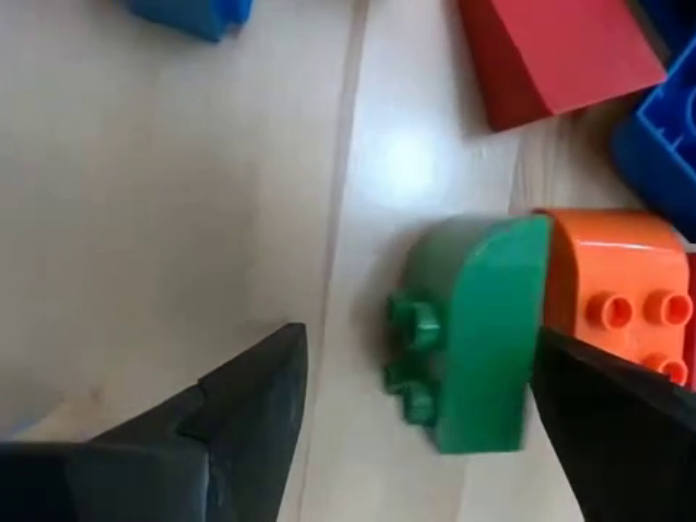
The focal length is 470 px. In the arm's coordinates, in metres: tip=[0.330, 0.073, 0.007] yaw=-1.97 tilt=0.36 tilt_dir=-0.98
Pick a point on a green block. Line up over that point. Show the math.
Green block: at (470, 337)
Going straight down, the gripper lands at: (423, 344)
Error right in the picture ≈ 0.004 m
Error up in the picture ≈ 0.005 m
Picture right, in the arm's axes = (cos(yaw), sin(yaw)) = (cos(-1.97), sin(-1.97)) = (-0.389, -0.921)
Picture up, in the arm's axes = (-sin(yaw), cos(yaw)) = (0.921, -0.389)
Move = error right × picture right + error up × picture up = 0.004 × (-0.389, -0.921) + 0.005 × (0.921, -0.389) = (0.003, -0.006) m
Goal = tip + move = (0.330, 0.073) + (0.003, -0.006) = (0.333, 0.067) m
Length of the move = √(0.003² + (-0.006)²) = 0.007 m
Already lined up (within 0.02 m)? 0.007 < 0.02, so yes
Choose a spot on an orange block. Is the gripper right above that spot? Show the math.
Orange block: at (619, 290)
Going straight down, the gripper lands at: (423, 344)
Error right in the picture ≈ 0.046 m
Error up in the picture ≈ 0.012 m
Picture right, in the arm's axes = (cos(yaw), sin(yaw)) = (cos(-1.97), sin(-1.97)) = (-0.389, -0.921)
Picture up, in the arm's axes = (-sin(yaw), cos(yaw)) = (0.921, -0.389)
Move = error right × picture right + error up × picture up = 0.046 × (-0.389, -0.921) + 0.012 × (0.921, -0.389) = (-0.007, -0.047) m
Goal = tip + move = (0.330, 0.073) + (-0.007, -0.047) = (0.323, 0.026) m
Length of the move = √((-0.007)² + (-0.047)²) = 0.048 m
Lined up (within 0.02 m)? 0.048 ≥ 0.02, so no
